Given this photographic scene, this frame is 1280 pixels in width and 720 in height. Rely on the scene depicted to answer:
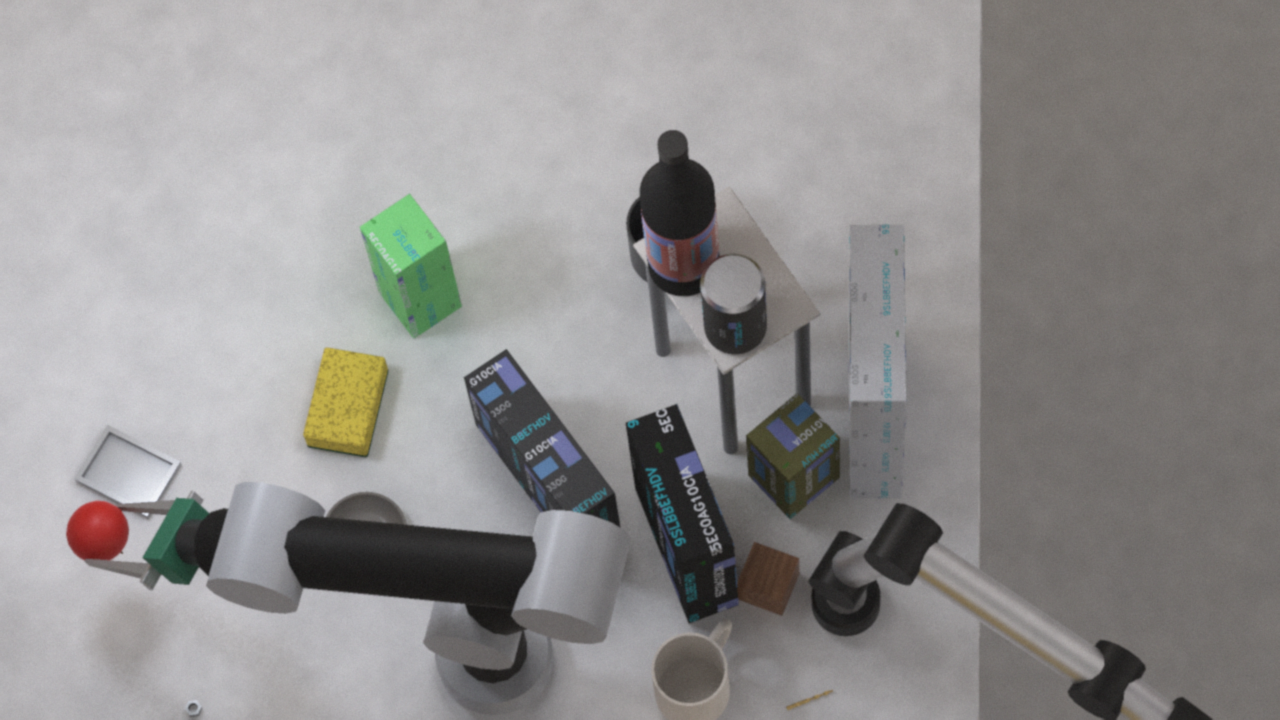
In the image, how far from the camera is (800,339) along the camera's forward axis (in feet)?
13.19

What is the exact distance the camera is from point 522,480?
13.648 feet

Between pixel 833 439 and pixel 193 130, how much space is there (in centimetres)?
86.5

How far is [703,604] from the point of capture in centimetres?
408.6

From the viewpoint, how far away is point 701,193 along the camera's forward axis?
3.78 meters

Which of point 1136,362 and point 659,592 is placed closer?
point 659,592

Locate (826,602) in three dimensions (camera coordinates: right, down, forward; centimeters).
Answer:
(20.2, 26.3, 409.5)

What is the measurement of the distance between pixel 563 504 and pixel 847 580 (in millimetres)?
315

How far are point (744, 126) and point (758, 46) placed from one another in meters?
0.10

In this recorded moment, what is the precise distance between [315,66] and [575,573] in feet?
3.03

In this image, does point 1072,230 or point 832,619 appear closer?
point 832,619

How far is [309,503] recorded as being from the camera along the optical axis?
12.559 feet

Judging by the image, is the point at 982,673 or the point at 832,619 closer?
the point at 832,619

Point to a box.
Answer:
(793, 456)

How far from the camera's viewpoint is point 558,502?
4.03 meters

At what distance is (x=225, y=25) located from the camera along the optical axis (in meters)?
4.42

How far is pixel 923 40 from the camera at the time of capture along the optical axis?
4.37m

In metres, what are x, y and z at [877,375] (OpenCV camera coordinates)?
(0.245, 0.016, 3.901)
